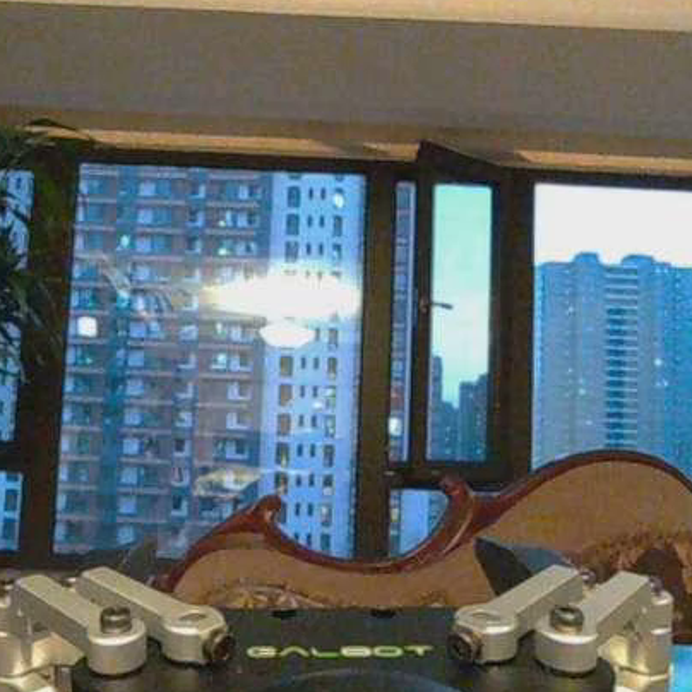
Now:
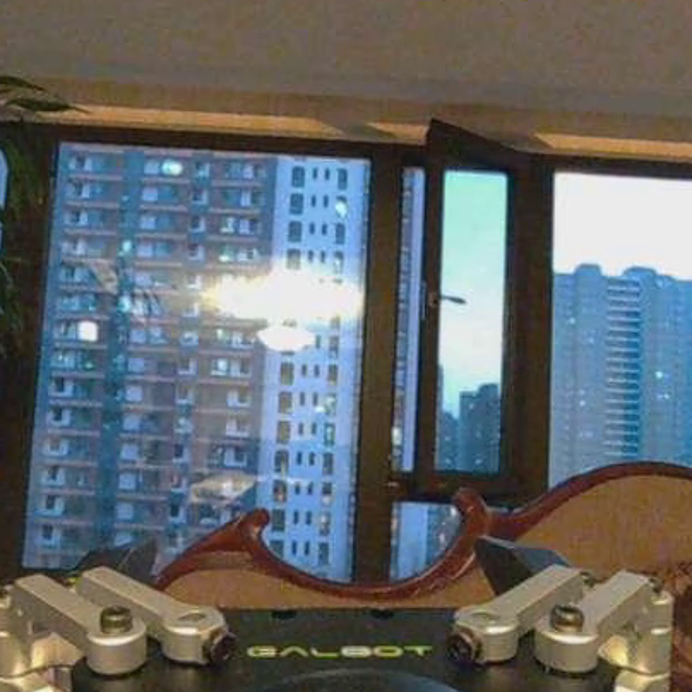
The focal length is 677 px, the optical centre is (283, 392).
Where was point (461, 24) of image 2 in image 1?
[446, 64]
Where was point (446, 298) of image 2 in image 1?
[436, 305]
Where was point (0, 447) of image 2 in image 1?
[28, 445]
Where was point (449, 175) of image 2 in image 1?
[438, 189]
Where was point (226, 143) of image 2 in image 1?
[230, 161]
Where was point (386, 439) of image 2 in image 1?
[383, 430]
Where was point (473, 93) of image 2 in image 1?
[458, 118]
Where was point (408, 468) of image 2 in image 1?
[404, 458]
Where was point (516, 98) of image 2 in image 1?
[497, 122]
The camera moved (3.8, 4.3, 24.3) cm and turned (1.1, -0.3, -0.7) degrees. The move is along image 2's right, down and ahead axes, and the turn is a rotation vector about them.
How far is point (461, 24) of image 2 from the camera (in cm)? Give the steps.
In image 1: (446, 64)
Lens distortion: small
Without the rotation = (446, 64) rotated by (-1.1, 0.3, 0.7) degrees = (452, 82)
Shift in y = 82 - 24 = 58 px
Pixels from centre = 82 - 392 = -310 px
Depth = (focal length · move down - pixels from centre · move ahead) / shift = (677 · 4.3 - (-310) · 24.3) / 58 = (2911.1 - (-7533)) / 58 = 10444.1 / 58 = 180.1 cm
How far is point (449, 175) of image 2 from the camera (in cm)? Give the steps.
In image 1: (438, 189)
Lens distortion: small
Without the rotation = (438, 189) rotated by (-1.1, 0.3, 0.7) degrees = (443, 205)
Shift in y = 205 - 175 = 30 px
Pixels from centre = 205 - 392 = -187 px
Depth = (focal length · move down - pixels from centre · move ahead) / shift = (677 · 4.3 - (-187) · 24.3) / 30 = (2911.1 - (-4544.1)) / 30 = 7455.2 / 30 = 248.5 cm
